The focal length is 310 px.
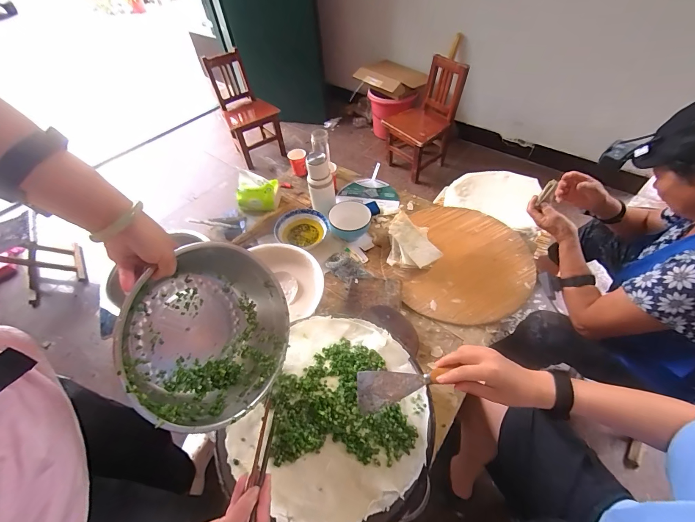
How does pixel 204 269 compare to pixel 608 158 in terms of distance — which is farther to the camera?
pixel 608 158

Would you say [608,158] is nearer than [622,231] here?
Yes

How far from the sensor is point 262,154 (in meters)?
2.32

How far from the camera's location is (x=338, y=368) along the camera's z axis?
0.59 metres

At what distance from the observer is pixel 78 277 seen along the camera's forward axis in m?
1.73

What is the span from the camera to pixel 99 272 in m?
1.85

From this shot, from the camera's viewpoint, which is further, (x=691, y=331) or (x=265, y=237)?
(x=265, y=237)

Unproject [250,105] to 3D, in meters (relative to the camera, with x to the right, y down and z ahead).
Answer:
(-0.674, -1.082, 2.157)

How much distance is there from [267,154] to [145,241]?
210.5 cm

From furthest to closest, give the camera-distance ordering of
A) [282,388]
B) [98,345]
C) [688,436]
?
[98,345] > [282,388] > [688,436]

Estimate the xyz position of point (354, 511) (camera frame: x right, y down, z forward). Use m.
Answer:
(0.010, 0.369, 0.457)

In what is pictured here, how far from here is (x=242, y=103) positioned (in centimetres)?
218.2

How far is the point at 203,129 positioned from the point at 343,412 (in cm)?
239.3

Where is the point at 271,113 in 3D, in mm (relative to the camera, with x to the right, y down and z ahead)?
(-506, -988, 2073)

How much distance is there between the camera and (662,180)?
0.66m

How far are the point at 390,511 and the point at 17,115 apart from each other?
674mm

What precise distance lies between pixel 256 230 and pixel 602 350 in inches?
40.94

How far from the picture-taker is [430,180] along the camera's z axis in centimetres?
215.7

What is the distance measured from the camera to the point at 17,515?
298mm

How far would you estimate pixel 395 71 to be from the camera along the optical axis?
6.672ft

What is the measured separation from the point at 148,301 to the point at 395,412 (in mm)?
441

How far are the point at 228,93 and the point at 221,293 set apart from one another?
206.2 centimetres

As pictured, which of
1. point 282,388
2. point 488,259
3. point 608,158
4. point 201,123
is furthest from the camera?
point 201,123
